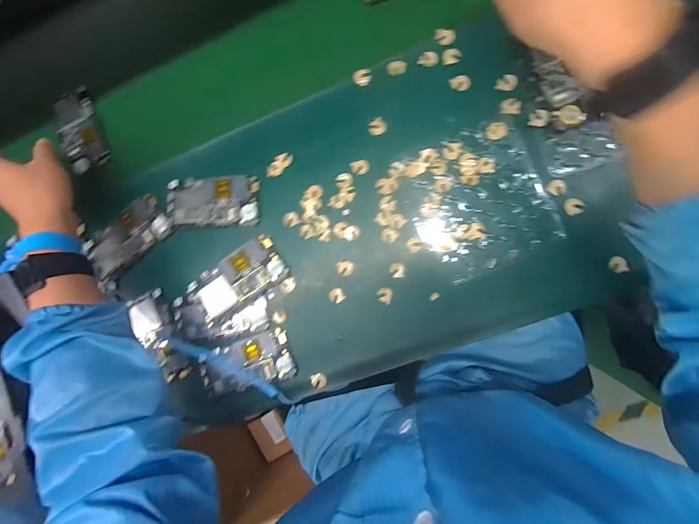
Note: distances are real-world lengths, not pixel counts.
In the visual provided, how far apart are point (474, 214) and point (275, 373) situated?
0.317 m

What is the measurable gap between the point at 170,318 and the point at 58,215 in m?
0.199

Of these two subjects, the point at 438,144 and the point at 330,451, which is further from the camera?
the point at 330,451

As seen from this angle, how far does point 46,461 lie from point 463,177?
50.5 centimetres

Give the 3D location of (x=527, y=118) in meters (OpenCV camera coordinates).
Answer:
(0.203, -0.164, 0.370)

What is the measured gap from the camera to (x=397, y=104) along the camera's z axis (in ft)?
1.313

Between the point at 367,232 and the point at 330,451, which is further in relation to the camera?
the point at 330,451

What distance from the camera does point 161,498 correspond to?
0.279 m

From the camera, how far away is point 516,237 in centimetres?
37.9

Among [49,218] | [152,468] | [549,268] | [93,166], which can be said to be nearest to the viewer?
[152,468]

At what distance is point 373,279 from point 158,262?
11.40 inches

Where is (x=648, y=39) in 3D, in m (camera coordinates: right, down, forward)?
(0.179, -0.133, 0.195)

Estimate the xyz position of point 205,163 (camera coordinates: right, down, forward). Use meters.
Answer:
(-0.191, -0.131, 0.431)

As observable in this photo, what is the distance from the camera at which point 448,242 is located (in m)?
0.391

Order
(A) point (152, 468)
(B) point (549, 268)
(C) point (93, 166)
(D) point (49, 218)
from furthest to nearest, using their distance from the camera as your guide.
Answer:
(C) point (93, 166) → (D) point (49, 218) → (B) point (549, 268) → (A) point (152, 468)

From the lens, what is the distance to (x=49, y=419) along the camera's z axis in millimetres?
301

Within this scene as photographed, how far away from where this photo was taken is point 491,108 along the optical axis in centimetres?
38.2

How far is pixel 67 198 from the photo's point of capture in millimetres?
446

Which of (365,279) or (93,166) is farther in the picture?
(93,166)

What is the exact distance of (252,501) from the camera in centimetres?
86.7

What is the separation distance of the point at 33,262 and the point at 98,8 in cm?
57.6

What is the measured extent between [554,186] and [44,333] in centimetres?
55.3

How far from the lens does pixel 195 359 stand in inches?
17.04
